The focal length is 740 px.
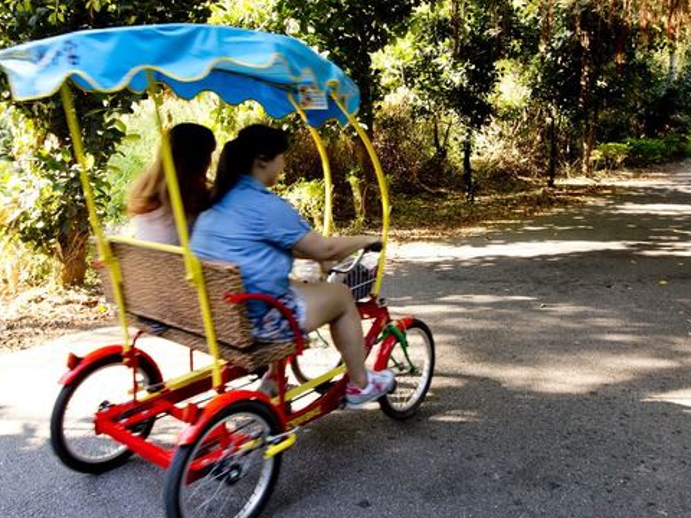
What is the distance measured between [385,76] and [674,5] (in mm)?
5723

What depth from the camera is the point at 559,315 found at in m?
6.35

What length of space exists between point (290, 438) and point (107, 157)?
4.58 m

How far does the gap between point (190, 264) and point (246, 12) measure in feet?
24.4

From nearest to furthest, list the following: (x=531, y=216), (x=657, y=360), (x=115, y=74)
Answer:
(x=115, y=74) < (x=657, y=360) < (x=531, y=216)

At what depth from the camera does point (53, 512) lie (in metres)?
3.35

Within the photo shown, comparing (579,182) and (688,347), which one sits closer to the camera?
(688,347)

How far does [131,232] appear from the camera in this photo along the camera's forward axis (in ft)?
12.3

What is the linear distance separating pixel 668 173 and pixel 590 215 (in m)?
8.95

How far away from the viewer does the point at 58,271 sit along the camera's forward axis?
23.3 ft

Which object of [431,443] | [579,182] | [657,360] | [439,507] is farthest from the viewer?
[579,182]

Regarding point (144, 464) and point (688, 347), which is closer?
point (144, 464)

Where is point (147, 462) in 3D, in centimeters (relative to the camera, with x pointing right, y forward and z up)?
(-98, 379, -100)

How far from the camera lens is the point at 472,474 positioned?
366cm

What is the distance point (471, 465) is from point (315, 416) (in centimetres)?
81

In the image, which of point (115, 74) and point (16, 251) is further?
point (16, 251)

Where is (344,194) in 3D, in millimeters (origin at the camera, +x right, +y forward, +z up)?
(-8, 12008, 1071)

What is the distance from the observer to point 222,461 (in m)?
3.19

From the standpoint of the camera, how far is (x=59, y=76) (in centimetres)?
275

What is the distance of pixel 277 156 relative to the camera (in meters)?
3.44

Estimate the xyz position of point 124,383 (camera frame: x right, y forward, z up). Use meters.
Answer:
(-1.36, 4.65, -0.75)

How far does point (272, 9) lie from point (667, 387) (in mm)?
7265

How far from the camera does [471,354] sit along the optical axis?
5397mm
